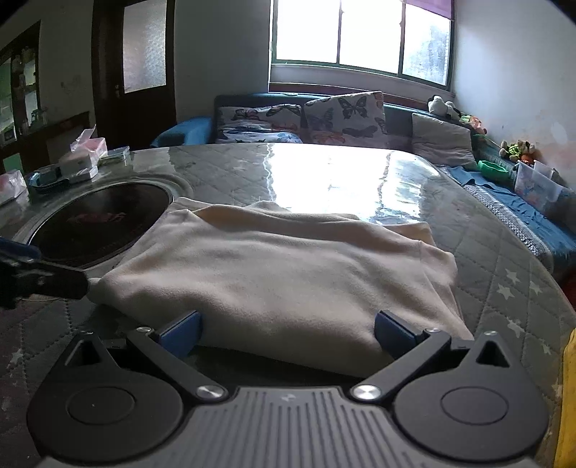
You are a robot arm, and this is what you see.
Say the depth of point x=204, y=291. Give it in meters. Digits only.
0.16
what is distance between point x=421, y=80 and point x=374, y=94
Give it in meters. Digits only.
1.27
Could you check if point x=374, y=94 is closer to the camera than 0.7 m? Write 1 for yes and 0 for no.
0
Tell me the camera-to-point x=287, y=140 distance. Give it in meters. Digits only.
1.65
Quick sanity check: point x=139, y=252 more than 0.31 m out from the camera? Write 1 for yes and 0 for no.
0
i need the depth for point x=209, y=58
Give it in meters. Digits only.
1.66
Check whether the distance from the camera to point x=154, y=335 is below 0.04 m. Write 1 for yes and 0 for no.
0
